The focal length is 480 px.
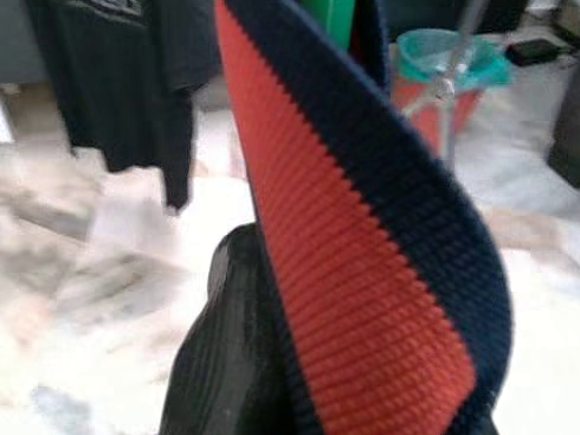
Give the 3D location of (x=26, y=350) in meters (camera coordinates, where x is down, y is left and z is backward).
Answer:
(0.233, 0.463, -0.815)

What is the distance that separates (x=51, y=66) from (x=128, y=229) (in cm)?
39.3

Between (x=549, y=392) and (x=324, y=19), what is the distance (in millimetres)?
996

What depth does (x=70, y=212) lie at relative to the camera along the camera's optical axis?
103.3 centimetres

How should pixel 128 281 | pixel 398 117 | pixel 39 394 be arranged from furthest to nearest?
pixel 128 281 → pixel 39 394 → pixel 398 117

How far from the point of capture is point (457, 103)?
1.165 m

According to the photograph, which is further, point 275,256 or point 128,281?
point 128,281

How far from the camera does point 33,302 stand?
0.877 metres

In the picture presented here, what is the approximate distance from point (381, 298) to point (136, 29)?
0.634m

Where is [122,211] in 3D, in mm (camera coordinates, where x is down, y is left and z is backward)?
(-13, 375, -1051)

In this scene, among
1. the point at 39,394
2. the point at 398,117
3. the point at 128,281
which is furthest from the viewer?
the point at 128,281

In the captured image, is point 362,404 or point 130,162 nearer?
point 362,404

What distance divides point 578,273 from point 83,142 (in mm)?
1073

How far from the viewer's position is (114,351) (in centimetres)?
83.1

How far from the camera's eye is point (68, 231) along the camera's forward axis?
99.6 cm

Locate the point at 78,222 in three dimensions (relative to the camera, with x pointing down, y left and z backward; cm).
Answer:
(1.1, 46.0, -101.7)

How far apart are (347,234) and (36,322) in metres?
0.942

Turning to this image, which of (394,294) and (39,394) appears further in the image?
(39,394)

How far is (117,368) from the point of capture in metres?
0.813

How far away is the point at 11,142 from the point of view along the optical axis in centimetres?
116.9

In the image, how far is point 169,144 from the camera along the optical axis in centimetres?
73.7

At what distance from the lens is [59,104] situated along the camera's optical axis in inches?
30.79

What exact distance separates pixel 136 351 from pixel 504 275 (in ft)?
2.843
